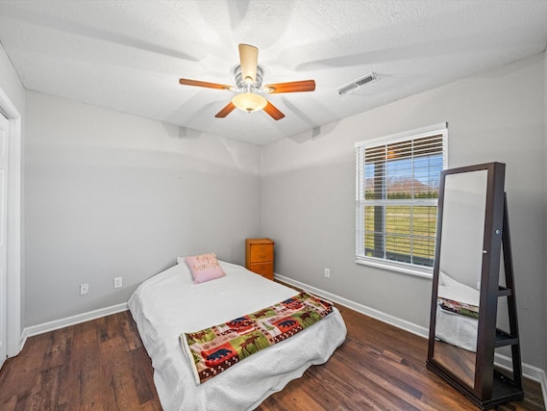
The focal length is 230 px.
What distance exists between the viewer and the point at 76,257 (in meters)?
2.50

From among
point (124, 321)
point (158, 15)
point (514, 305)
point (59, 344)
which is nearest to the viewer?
point (158, 15)

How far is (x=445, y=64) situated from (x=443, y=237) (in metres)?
1.44

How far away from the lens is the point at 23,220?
215 centimetres

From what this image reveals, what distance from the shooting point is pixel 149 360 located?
194 cm

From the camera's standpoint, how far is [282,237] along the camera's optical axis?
12.9 feet

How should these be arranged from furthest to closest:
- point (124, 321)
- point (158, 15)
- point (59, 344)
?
1. point (124, 321)
2. point (59, 344)
3. point (158, 15)

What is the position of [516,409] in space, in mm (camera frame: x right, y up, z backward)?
(1590, -1338, -1561)

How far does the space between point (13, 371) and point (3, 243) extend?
3.33 ft

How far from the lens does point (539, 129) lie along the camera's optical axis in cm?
183

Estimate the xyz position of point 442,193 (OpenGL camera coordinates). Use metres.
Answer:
(1.44, 0.10, -2.02)

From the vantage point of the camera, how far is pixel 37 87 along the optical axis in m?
2.22

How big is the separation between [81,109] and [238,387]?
3.16m

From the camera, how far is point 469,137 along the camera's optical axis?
2140 mm

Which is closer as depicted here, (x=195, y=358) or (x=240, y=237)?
(x=195, y=358)

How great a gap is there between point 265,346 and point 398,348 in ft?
4.46

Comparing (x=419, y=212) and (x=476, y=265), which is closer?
(x=476, y=265)

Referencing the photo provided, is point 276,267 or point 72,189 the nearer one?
point 72,189

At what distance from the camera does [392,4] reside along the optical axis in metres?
1.38

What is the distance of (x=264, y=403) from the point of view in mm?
1549

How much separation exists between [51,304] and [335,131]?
3.86 metres

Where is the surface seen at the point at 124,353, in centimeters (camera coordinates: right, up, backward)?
(-133, -132, -202)

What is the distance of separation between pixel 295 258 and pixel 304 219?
0.65 meters
